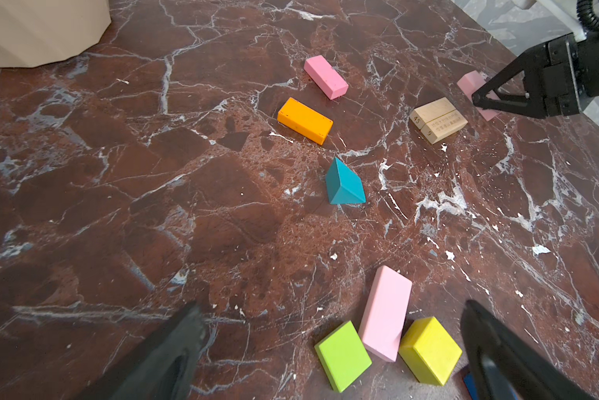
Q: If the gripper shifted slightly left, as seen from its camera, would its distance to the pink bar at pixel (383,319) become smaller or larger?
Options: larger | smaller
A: larger
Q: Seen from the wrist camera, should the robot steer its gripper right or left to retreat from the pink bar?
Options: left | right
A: left
